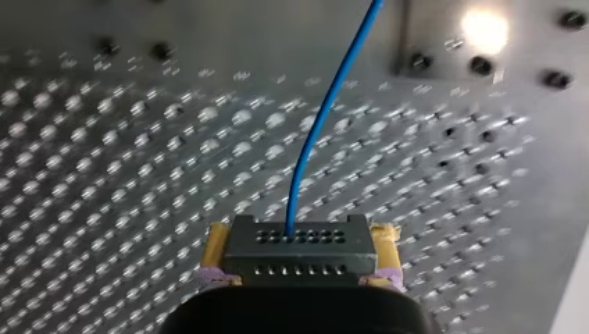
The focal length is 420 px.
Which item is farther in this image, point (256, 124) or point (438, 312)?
point (438, 312)

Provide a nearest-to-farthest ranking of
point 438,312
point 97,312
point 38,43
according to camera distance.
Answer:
point 38,43 < point 438,312 < point 97,312

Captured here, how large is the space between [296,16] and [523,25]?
115mm

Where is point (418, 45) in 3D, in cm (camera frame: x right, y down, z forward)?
(6.4, -6.9, 21.8)

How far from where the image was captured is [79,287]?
1.017 ft

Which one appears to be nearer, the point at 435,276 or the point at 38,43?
the point at 38,43

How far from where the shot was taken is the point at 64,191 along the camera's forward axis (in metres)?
0.28

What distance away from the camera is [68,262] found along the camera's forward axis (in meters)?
0.30

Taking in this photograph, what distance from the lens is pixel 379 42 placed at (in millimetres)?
222

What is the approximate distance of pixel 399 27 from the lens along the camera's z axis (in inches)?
8.56

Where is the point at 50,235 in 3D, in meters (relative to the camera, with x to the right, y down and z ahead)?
(-0.170, 0.039, 0.291)

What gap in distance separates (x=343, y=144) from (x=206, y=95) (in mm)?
85

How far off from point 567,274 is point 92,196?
0.31 meters

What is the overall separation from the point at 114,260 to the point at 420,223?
0.691ft

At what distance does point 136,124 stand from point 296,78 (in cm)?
10.1

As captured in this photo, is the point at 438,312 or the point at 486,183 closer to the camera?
the point at 486,183

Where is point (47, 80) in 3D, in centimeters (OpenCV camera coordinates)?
(-14.5, -5.8, 24.6)

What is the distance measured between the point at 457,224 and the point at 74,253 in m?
0.26

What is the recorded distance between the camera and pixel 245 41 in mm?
227

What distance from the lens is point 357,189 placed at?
25.6 centimetres

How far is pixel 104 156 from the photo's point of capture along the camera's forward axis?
26.3cm

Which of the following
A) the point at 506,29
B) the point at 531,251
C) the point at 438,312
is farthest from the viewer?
the point at 438,312

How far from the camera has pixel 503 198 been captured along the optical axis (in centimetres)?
25.0
